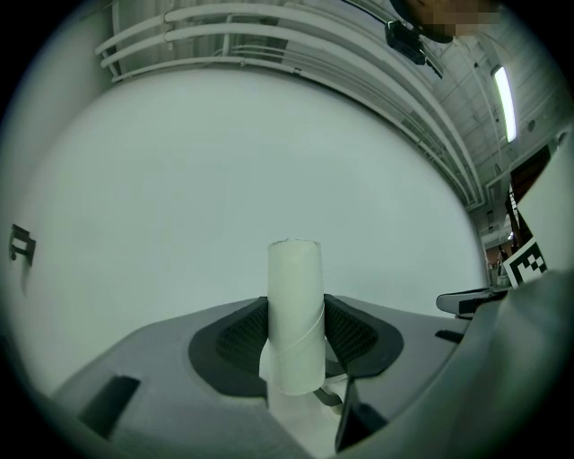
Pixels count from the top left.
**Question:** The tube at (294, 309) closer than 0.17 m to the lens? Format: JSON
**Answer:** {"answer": true}

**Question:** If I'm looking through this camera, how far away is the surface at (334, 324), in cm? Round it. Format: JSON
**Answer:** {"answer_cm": 9}

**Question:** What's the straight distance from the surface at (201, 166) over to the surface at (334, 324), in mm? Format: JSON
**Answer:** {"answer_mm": 361}

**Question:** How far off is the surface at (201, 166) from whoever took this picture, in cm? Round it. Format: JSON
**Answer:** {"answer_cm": 26}

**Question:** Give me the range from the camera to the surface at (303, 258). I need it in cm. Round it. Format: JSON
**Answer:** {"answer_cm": 10}

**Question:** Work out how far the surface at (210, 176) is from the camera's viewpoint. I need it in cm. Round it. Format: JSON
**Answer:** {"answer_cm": 26}

